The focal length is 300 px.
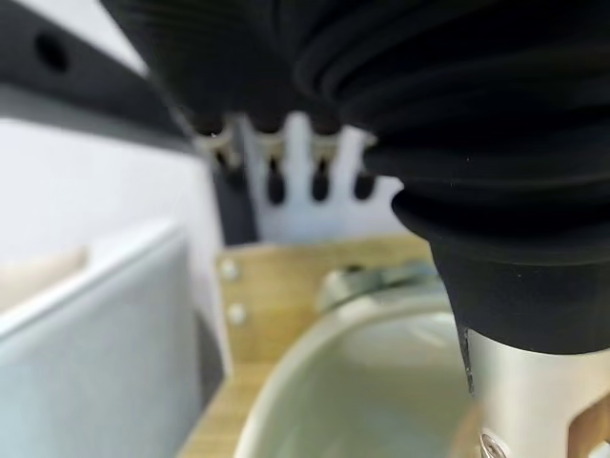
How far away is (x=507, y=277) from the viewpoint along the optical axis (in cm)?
7.2

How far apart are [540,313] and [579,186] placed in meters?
0.033

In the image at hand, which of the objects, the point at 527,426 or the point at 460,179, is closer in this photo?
the point at 460,179

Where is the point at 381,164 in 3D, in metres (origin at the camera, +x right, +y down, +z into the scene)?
(0.017, -0.020, 0.073)

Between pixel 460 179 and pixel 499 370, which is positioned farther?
pixel 499 370

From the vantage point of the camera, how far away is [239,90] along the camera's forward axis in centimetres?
9.1

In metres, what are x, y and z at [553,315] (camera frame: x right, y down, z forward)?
(0.058, 0.017, 0.072)

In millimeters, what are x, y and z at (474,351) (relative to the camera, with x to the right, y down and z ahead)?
(53, 34, 97)

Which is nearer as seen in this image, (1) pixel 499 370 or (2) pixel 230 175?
(1) pixel 499 370

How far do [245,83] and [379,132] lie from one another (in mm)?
44

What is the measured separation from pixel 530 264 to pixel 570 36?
0.133ft

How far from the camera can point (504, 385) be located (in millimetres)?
93

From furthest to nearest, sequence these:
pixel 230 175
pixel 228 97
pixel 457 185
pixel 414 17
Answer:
1. pixel 230 175
2. pixel 228 97
3. pixel 457 185
4. pixel 414 17

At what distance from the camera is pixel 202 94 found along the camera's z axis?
91 millimetres

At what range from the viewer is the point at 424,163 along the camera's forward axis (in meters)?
0.062

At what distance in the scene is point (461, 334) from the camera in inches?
3.93

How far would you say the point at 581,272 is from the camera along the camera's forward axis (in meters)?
0.067

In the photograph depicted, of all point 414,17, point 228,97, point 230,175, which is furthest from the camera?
point 230,175

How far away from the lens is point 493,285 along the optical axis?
0.076 metres

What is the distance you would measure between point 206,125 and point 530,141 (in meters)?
0.099

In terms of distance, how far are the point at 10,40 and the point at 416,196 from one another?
0.178 m

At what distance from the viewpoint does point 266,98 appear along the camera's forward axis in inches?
3.78

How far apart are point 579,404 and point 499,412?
2.3 centimetres
